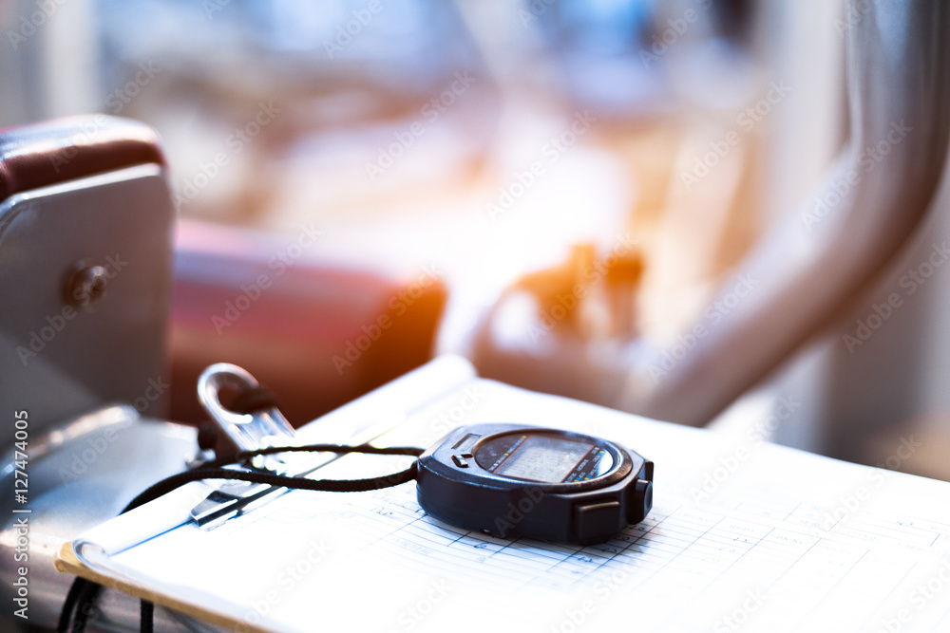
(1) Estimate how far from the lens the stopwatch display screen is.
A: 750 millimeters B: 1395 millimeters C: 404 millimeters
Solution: C
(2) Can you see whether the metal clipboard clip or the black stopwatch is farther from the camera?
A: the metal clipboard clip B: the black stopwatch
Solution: A
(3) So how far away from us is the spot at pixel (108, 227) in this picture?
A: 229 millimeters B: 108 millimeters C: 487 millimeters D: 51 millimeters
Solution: C
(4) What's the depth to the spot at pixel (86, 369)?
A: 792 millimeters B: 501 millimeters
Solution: B
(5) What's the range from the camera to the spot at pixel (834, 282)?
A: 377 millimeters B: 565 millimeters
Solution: B
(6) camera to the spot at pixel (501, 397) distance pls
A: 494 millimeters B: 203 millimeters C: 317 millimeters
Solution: A
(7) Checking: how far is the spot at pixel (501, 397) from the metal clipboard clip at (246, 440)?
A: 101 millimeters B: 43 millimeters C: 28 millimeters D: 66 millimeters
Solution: A
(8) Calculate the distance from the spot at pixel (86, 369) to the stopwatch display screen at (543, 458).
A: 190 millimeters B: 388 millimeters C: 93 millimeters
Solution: A
